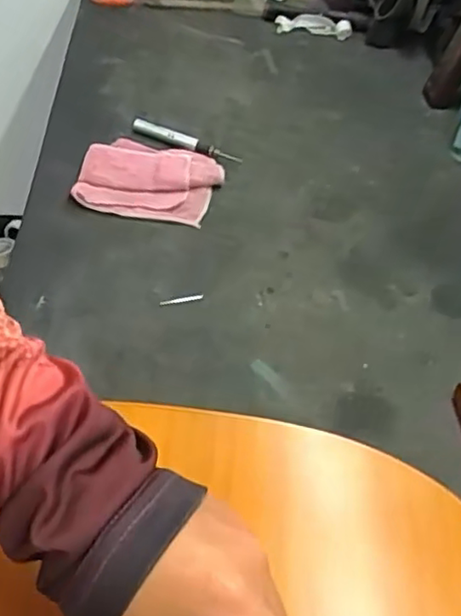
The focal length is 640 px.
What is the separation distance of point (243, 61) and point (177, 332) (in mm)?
556

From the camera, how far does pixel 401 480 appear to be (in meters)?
0.377

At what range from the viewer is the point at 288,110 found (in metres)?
0.905

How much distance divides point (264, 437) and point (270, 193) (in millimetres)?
436

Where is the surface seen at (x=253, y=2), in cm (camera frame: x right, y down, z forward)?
(3.8, -51.9, 111.9)

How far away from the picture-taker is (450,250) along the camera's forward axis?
71.1cm

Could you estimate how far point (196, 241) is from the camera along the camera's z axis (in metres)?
0.701

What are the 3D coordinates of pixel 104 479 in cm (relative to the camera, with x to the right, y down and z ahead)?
(-5.1, 7.0, 25.6)

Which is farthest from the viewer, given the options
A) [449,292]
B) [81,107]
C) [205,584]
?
[81,107]

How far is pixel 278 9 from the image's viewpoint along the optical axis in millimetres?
1098

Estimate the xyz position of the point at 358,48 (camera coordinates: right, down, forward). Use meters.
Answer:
(0.200, -0.409, 1.045)

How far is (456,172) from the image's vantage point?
80.7 cm

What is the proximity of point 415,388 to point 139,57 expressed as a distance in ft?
2.168

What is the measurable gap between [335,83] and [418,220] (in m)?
0.317

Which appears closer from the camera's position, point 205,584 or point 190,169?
point 205,584

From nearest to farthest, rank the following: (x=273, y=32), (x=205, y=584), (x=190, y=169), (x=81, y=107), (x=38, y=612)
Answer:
(x=205, y=584) < (x=38, y=612) < (x=190, y=169) < (x=81, y=107) < (x=273, y=32)

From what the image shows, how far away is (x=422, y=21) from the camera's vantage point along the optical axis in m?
0.995

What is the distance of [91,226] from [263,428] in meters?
0.400

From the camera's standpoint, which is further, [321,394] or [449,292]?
[449,292]

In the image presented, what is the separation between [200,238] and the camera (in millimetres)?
706

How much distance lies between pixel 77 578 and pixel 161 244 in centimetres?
48.5

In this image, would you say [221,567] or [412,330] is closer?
[221,567]

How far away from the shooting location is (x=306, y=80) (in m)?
0.967
